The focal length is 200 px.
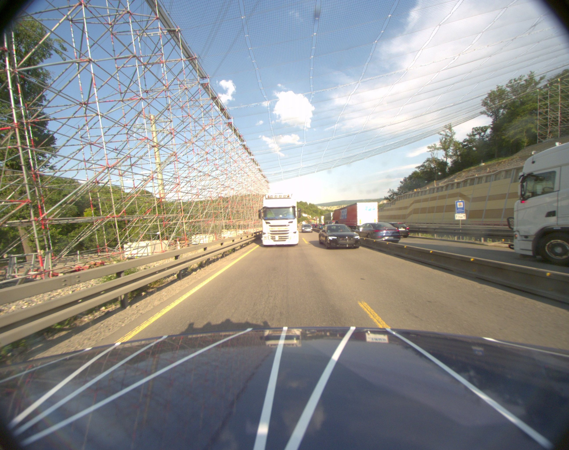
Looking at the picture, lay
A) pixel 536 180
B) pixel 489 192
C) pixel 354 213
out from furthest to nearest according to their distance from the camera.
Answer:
pixel 489 192
pixel 354 213
pixel 536 180

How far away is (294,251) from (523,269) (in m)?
8.95

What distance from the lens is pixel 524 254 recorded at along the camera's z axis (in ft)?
23.1

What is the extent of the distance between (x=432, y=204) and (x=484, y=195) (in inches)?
841

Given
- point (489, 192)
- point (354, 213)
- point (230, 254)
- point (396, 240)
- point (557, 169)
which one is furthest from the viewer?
point (489, 192)

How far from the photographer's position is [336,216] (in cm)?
3702

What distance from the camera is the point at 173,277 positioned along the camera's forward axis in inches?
198

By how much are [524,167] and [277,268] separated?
949 cm

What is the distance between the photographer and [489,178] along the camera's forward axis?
182 feet

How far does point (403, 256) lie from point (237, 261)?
7.23 meters

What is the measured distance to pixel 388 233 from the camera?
12.2 meters

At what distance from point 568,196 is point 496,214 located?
64.7 m

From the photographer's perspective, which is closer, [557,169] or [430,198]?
[557,169]

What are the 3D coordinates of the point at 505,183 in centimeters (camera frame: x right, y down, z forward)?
(5525, -1100, 5032)

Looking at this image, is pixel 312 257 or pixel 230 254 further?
pixel 230 254

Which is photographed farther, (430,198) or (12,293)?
(430,198)

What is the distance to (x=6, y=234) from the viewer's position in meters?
21.0

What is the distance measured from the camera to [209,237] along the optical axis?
63.3ft

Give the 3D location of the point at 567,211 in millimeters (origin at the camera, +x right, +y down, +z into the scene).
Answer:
(8365, -461, 5927)

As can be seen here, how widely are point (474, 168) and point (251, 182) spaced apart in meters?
86.6

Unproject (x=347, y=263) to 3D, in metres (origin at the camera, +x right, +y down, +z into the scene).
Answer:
(2.47, 1.45, 7.99)

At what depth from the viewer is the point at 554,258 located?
20.3ft

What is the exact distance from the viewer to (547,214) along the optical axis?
6389mm
